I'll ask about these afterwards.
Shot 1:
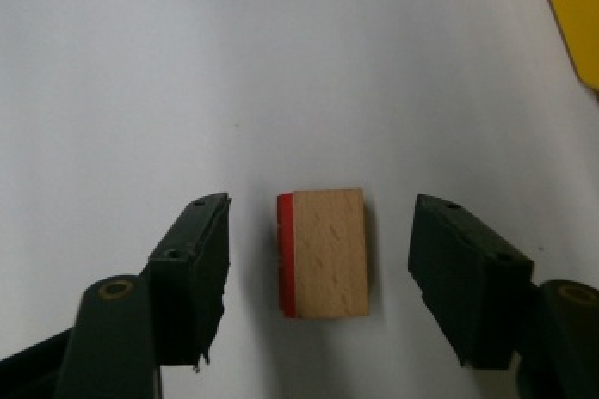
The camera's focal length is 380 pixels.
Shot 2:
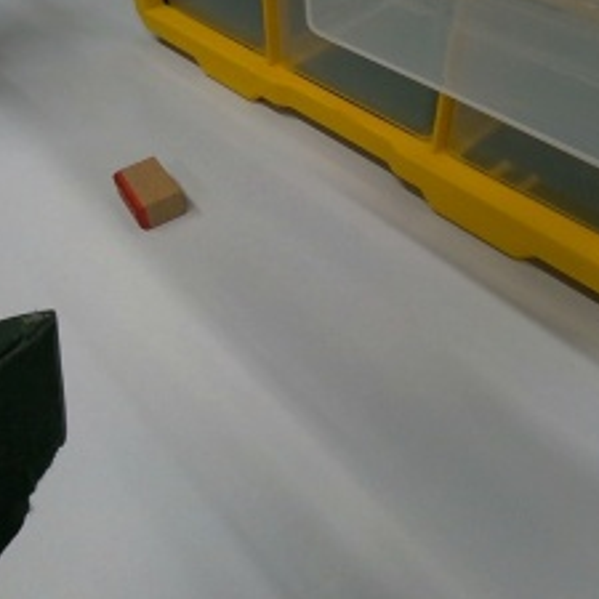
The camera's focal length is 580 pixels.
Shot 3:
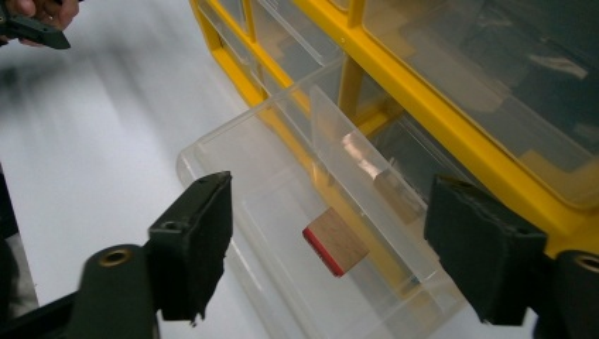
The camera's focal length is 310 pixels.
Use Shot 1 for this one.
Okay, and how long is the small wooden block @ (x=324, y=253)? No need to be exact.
4cm.
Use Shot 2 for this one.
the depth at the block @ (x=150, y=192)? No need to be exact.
29cm.
